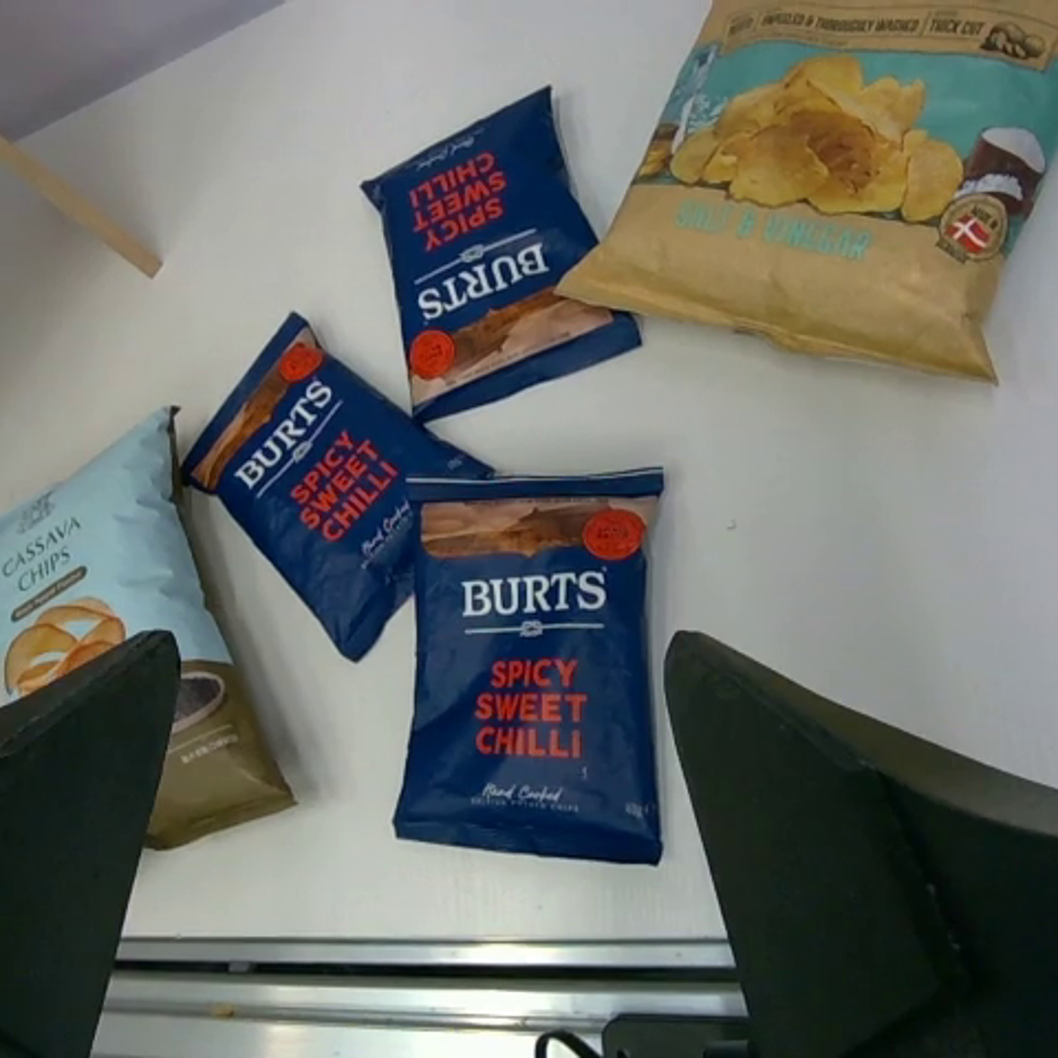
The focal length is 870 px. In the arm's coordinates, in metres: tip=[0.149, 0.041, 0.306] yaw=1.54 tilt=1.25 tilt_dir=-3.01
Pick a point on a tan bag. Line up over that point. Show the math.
Tan bag: at (838, 186)
Spot straight below the gripper: (706, 772)
Gap right in the image ≈ 0.097 m
Gap up in the image ≈ 0.250 m
Image right, in the arm's axes = (cos(yaw), sin(yaw)) = (cos(1.54), sin(1.54)) = (0.031, 1.000)
Image up, in the arm's axes = (-sin(yaw), cos(yaw)) = (-1.000, 0.031)
Move = gap right × image right + gap up × image up = 0.097 × (0.031, 1.000) + 0.250 × (-1.000, 0.031) = (-0.247, 0.105) m
New position = tip + move = (0.149, 0.041) + (-0.247, 0.105) = (-0.098, 0.146) m
Length of the move = √((-0.247)² + 0.105²) = 0.268 m
Lined up already (within 0.02 m)? 0.268 ≥ 0.02, so no
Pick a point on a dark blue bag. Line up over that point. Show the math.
Dark blue bag: at (309, 452)
Spot straight below the gripper: (706, 772)
Gap right in the image ≈ -0.206 m
Gap up in the image ≈ 0.193 m
Image right, in the arm's axes = (cos(yaw), sin(yaw)) = (cos(1.54), sin(1.54)) = (0.031, 1.000)
Image up, in the arm's axes = (-sin(yaw), cos(yaw)) = (-1.000, 0.031)
Move = gap right × image right + gap up × image up = -0.206 × (0.031, 1.000) + 0.193 × (-1.000, 0.031) = (-0.199, -0.200) m
New position = tip + move = (0.149, 0.041) + (-0.199, -0.200) = (-0.050, -0.159) m
Length of the move = √((-0.199)² + (-0.200)²) = 0.282 m
Lined up already (within 0.02 m)? 0.282 ≥ 0.02, so no
